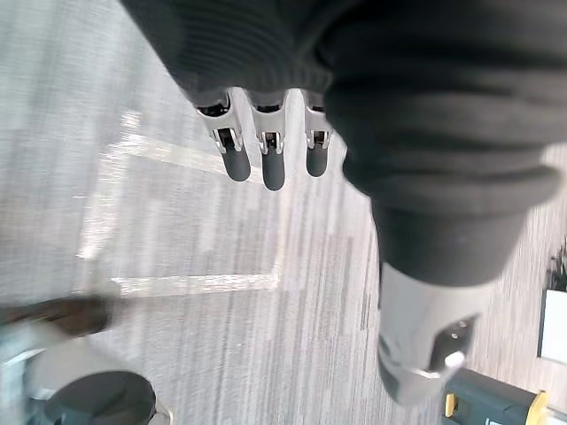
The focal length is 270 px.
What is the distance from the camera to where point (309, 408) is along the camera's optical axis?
792mm

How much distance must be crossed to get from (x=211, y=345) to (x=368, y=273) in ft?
1.93

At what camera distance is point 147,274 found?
0.51 metres

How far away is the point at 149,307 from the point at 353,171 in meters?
0.56

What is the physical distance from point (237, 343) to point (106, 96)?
56.7 cm

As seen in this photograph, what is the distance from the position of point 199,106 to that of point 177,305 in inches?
21.05

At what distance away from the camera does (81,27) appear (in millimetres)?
429

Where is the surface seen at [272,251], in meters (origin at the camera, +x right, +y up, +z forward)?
(-0.051, -0.083, 0.693)

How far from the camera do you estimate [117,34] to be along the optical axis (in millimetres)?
459

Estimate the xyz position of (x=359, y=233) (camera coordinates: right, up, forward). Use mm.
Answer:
(231, -46, 922)

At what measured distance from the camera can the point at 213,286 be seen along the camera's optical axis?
592mm

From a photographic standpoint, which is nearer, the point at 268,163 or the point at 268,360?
the point at 268,163

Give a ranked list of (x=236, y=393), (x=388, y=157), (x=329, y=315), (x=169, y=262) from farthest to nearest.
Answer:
(x=329, y=315)
(x=236, y=393)
(x=169, y=262)
(x=388, y=157)

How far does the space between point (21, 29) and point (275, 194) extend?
1.696ft

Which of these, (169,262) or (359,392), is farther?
(359,392)

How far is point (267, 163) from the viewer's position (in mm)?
165

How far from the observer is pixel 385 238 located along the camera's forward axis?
6.9cm

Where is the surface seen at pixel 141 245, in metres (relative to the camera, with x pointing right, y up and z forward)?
(-0.280, -0.048, 0.497)

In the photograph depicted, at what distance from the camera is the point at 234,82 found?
7.8cm

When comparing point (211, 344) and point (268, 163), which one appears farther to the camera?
point (211, 344)

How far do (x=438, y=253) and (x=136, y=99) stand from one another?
0.57 meters

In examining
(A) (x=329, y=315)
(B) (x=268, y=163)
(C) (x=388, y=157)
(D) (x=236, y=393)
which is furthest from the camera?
(A) (x=329, y=315)

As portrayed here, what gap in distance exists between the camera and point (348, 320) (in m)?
0.89
